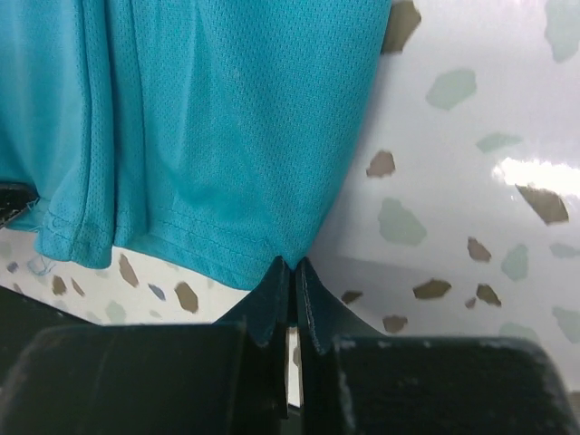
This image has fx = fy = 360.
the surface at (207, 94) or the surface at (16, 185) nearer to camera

Of the surface at (207, 94) and the surface at (16, 185), the lower depth value goes to the surface at (207, 94).

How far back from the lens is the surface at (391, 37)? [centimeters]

The distance between the lens and the surface at (391, 37) is 10.7 cm.

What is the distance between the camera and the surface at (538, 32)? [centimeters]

The distance from the camera to the surface at (538, 32) is 9.3 cm.

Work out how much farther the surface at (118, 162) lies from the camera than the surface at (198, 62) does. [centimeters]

Along the optical axis, the surface at (118, 162) is offset behind the surface at (198, 62) by 2.6 cm.

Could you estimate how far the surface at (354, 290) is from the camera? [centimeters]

From the look of it, the surface at (354, 290) is 14.7 cm from the camera.

